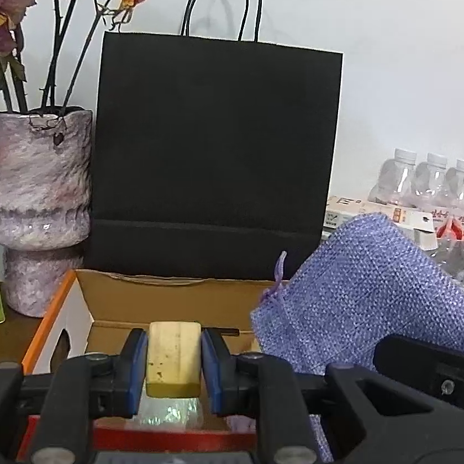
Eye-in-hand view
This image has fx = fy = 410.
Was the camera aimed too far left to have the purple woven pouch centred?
Yes.
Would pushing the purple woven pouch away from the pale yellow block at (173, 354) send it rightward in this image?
Yes.
